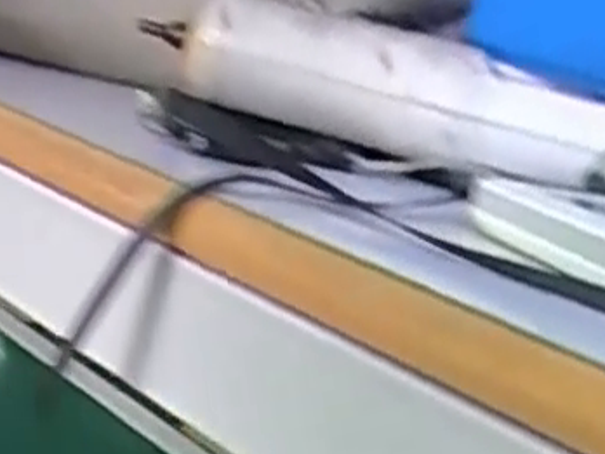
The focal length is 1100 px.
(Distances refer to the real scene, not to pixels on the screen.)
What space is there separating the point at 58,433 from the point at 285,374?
1379 millimetres

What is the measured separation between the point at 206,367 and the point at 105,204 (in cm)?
5.7

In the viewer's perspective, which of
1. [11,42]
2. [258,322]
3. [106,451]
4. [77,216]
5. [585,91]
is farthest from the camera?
[106,451]

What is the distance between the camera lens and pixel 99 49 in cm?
43.3

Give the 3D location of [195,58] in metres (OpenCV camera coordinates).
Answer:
(-0.037, -0.058, 0.384)

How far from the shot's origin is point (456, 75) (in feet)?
1.202

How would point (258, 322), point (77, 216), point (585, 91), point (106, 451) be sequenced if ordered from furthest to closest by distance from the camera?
point (106, 451) → point (585, 91) → point (77, 216) → point (258, 322)

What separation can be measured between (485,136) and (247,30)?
0.085m

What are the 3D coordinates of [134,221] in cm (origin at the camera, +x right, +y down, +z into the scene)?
(-4.3, -0.2, 28.2)

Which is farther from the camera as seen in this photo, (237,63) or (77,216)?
(237,63)

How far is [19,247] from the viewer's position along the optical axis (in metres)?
0.316

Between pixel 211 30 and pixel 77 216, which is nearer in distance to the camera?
pixel 77 216

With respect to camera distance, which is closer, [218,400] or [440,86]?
[218,400]

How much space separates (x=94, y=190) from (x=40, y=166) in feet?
0.089

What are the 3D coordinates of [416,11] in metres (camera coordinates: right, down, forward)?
(0.041, -0.081, 0.436)

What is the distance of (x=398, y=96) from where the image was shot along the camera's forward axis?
363 millimetres

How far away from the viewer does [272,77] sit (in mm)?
378

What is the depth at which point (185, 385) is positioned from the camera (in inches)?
10.49

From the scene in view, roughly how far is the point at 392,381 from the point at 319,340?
2.2cm

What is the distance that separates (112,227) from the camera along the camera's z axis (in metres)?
0.287

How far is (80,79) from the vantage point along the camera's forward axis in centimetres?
45.8

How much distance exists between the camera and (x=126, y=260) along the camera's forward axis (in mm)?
275
